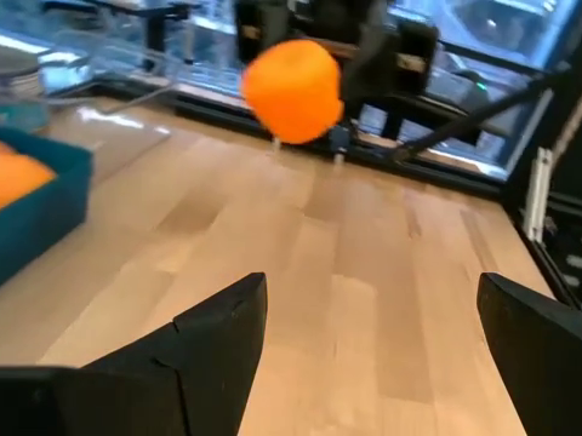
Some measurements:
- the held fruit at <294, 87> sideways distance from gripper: 3.7 cm to the left
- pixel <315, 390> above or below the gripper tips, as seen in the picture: below
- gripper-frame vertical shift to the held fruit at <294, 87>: 5.0 cm up
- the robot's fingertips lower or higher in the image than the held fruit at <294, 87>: lower
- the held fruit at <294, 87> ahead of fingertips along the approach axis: 18.7 cm
